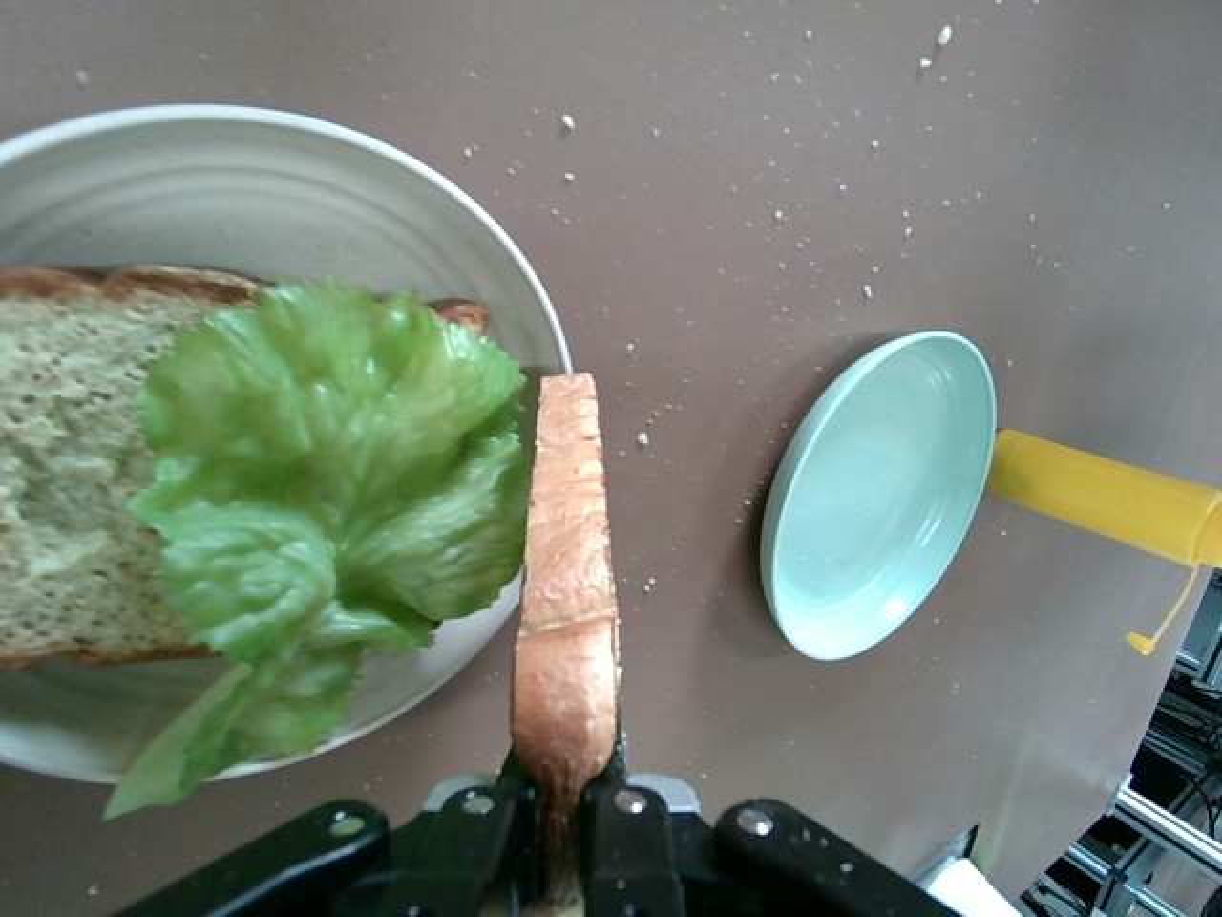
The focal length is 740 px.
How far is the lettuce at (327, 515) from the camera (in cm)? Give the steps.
Physical span ≈ 12.3 cm
Endpoints: (309, 750), (345, 287)
Apparent span = √((345 − 309)² + (750 − 287)²) = 464 px
Depth = focal length × physical span / apparent span = 740 × 12.3 / 464 = 19.6 cm
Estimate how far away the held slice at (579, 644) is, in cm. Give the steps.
Physical span ≈ 1.8 cm
Endpoints: (516, 642), (618, 646)
Apparent span = √((618 − 516)² + (646 − 642)²) = 102 px
Depth = focal length × physical span / apparent span = 740 × 1.8 / 102 = 13.1 cm
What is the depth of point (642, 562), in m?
0.357
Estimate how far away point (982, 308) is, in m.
0.465
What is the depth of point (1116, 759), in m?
1.172
